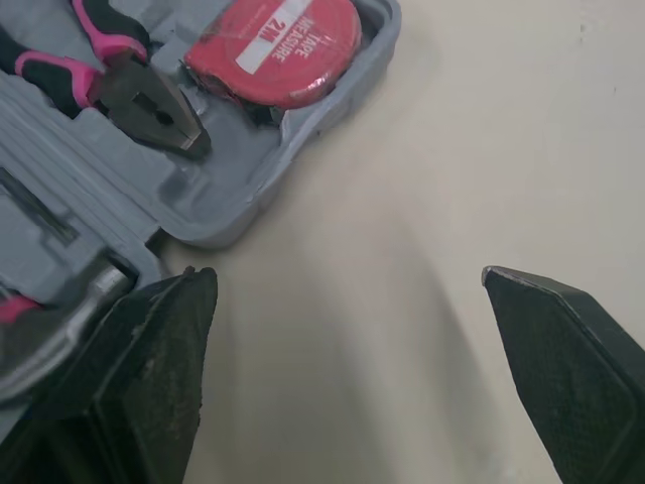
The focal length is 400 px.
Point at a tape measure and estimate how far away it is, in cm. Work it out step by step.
Position in the image: (277, 51)
Opposite edges: (186, 54), (355, 54)
Apparent size = 355 - 186 = 169 px
Actual size: about 6.5 cm
Depth = focal length * actual size / apparent size = 400 * 6.5 / 169 = 15.4 cm
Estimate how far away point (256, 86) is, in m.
0.139
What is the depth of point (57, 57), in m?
0.162
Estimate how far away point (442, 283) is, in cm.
13.1
